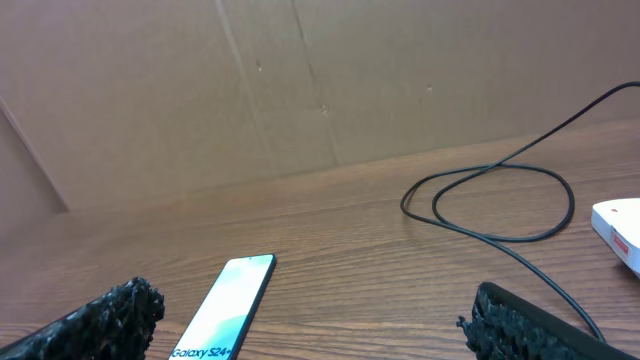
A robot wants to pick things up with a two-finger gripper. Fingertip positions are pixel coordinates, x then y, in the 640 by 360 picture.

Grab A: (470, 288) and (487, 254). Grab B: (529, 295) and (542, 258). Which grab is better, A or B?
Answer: B

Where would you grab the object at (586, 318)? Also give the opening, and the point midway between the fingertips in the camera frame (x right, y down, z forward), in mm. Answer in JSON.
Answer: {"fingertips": [[517, 275], [542, 265]], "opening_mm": 26, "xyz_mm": [196, 85, 296]}

